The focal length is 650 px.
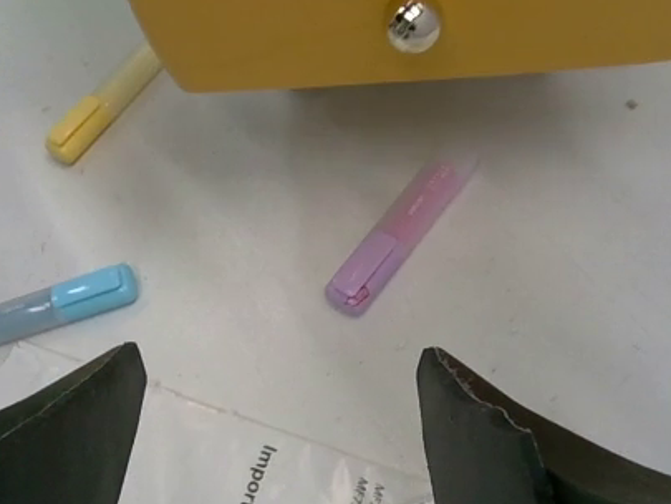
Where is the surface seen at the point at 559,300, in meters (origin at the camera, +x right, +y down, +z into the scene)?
(0.113, 0.025, 0.332)

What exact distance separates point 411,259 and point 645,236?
121mm

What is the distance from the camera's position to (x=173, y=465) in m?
0.311

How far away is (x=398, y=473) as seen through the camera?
0.298m

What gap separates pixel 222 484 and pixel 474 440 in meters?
0.229

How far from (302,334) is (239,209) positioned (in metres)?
0.090

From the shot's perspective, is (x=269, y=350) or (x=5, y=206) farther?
(x=5, y=206)

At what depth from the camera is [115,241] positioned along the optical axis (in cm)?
38.5

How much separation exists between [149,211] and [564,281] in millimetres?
239

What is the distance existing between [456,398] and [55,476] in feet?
0.224

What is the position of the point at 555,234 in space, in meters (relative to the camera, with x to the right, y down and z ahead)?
(0.116, -0.009, 0.350)

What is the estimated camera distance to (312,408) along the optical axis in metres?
0.321

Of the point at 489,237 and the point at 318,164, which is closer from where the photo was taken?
the point at 489,237

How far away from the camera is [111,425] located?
124mm

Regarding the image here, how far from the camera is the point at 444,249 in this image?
0.354 metres

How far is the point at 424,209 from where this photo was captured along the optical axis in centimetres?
35.4

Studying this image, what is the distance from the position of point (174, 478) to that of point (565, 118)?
0.959 feet

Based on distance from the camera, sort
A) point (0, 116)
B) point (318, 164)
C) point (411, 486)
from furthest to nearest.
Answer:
point (0, 116) > point (318, 164) > point (411, 486)

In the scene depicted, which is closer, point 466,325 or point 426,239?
point 466,325

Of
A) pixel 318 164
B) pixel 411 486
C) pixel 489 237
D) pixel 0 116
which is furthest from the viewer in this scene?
pixel 0 116

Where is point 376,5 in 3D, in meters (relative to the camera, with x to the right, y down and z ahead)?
(0.016, -0.093, 0.253)

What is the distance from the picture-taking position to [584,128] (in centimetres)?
38.0

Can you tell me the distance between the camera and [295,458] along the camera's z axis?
30.6cm
